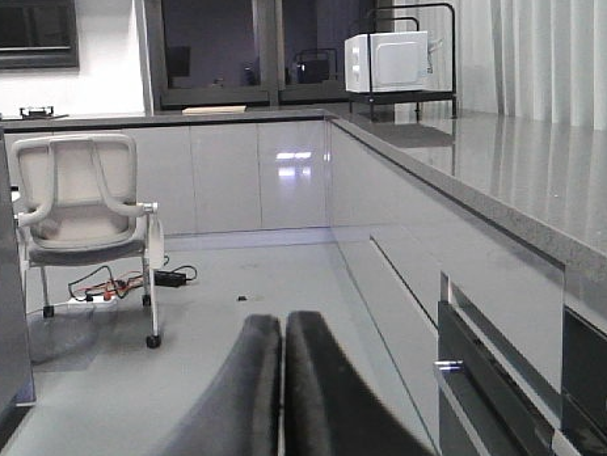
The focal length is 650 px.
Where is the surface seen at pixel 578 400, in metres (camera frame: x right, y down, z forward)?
(0.344, 0.215, 0.842)

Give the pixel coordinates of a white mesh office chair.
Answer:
(80, 215)

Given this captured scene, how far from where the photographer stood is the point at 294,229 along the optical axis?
12.778 ft

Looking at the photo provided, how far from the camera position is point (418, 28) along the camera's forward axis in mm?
3406

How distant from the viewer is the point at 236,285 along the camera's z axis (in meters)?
3.261

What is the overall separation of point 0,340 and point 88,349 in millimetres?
654

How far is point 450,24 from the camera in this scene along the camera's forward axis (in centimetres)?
309.8

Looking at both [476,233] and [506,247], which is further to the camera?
[476,233]

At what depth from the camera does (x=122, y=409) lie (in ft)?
6.835

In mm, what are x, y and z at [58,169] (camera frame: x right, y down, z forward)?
(-897, -214, 2342)

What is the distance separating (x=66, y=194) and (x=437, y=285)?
4.916 feet

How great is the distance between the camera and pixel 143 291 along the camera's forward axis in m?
3.197

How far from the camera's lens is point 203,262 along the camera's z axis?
366.3 cm

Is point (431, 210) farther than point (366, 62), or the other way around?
point (366, 62)

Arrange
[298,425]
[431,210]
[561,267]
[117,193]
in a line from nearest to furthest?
[298,425]
[561,267]
[431,210]
[117,193]

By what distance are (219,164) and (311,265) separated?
2.588ft

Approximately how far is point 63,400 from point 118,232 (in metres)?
0.648

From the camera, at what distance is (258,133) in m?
3.649
